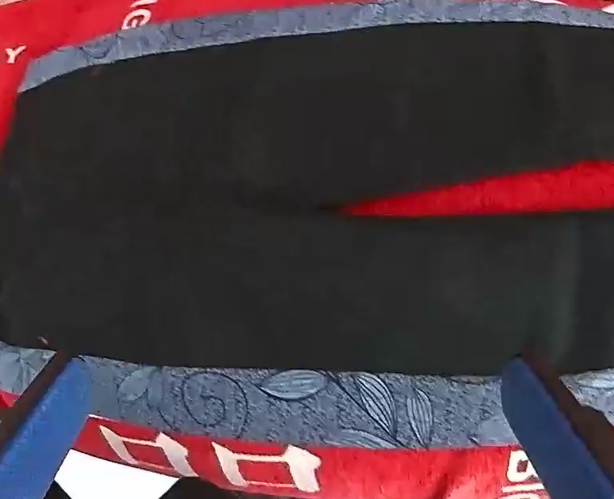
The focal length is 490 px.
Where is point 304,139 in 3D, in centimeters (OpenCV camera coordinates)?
(-0.2, -8.1, 35.1)

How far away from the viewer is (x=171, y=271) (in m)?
0.344

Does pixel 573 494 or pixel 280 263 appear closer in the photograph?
pixel 573 494

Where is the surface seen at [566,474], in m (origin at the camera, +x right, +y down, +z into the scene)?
(0.053, 0.047, 0.082)

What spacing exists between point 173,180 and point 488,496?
348 millimetres

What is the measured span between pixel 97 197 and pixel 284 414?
0.230 metres

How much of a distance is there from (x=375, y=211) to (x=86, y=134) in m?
0.266

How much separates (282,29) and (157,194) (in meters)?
0.173

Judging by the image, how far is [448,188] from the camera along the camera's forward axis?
32.5cm

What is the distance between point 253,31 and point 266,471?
361mm

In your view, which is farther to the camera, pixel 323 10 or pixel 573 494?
pixel 323 10

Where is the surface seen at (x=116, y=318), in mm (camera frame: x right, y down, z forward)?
(-144, 54, 348)

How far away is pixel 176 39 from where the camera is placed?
1.319 feet

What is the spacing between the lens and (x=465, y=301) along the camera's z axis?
0.303 meters

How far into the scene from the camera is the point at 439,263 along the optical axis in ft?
1.015

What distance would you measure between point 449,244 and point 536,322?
0.079m

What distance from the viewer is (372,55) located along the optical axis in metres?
0.360

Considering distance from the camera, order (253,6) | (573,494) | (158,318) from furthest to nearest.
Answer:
(253,6), (158,318), (573,494)

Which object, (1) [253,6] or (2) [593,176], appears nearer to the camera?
(2) [593,176]

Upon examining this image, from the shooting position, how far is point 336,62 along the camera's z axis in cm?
36.4

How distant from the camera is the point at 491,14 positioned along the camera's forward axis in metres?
0.352

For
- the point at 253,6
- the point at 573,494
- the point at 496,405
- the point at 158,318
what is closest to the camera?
the point at 573,494

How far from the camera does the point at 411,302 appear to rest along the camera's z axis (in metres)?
0.309
